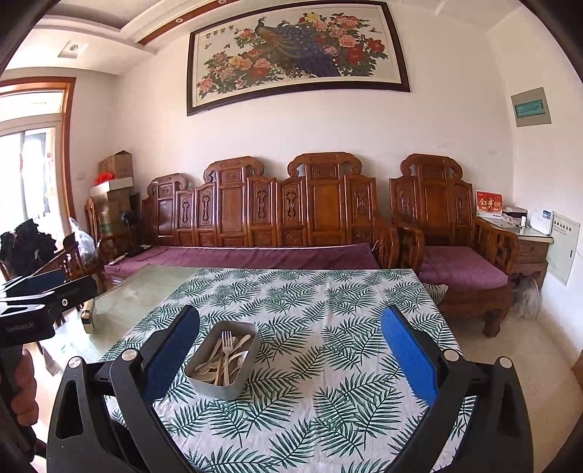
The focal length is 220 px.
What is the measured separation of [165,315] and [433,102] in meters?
2.073

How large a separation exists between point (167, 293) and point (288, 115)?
55.72 inches

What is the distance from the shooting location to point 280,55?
1.278 meters

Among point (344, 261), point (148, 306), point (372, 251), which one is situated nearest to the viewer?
point (148, 306)

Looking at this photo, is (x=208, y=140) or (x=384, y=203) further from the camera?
(x=208, y=140)

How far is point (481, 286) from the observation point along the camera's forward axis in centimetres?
81.3

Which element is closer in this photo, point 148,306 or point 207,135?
point 148,306

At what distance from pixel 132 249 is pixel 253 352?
1837 millimetres

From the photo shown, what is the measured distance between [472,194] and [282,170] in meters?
1.478

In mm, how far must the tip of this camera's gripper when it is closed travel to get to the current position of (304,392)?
368

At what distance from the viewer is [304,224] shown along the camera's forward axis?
1560 millimetres

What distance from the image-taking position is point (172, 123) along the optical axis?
163.9 cm

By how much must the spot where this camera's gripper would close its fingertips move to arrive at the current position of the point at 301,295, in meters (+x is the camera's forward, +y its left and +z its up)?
(0.629, -0.036, -0.134)

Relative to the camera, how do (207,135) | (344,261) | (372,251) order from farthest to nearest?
1. (207,135)
2. (372,251)
3. (344,261)

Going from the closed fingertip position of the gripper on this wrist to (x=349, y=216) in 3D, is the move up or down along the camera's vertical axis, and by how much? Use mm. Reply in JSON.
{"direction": "up", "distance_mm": 235}

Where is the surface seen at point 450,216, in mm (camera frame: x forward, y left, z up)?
(1309, -1155, 213)

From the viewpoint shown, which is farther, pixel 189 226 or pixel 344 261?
pixel 189 226

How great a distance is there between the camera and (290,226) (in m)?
1.584

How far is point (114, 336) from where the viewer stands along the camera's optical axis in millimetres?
523

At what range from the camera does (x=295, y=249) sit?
1508mm

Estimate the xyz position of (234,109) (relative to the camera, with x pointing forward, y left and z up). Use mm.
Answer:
(1516, 446, 1088)

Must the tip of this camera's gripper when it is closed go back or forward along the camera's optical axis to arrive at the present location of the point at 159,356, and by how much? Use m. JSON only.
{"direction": "back", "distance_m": 0.057}

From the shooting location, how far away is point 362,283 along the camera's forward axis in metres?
0.793

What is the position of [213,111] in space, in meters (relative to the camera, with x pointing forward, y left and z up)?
(1.546, 0.637, 1.120)

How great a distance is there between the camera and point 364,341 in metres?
0.512

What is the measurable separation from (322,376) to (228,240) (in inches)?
56.29

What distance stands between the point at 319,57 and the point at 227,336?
72.25 inches
